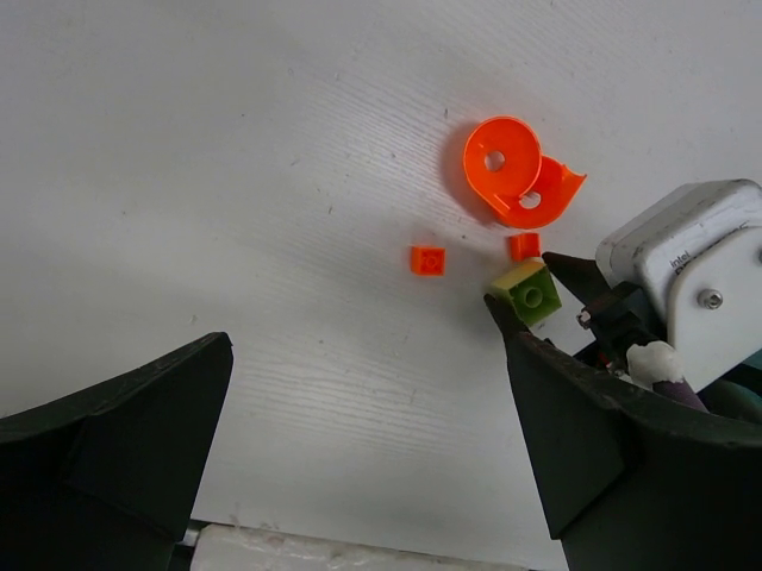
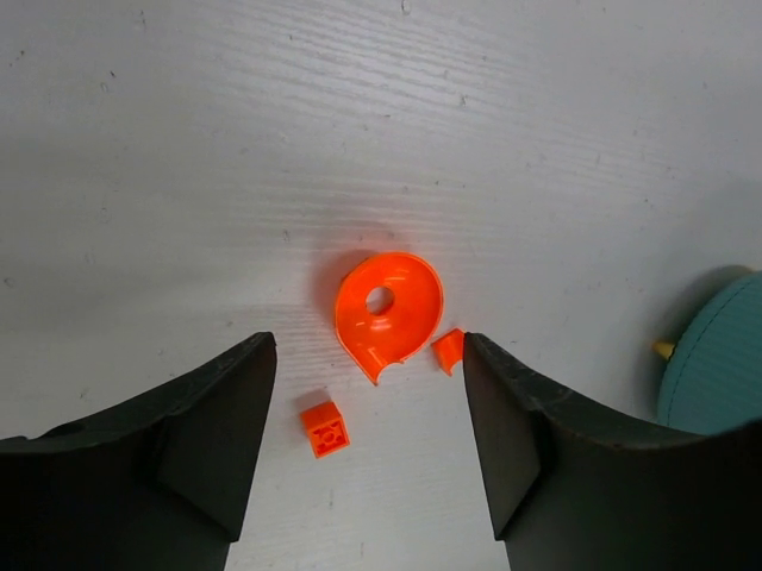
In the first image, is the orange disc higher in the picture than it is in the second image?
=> Yes.
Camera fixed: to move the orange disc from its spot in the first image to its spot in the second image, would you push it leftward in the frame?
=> Yes.
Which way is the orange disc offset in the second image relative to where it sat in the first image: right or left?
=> Left.
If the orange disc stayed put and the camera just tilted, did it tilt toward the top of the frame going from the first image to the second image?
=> Yes.
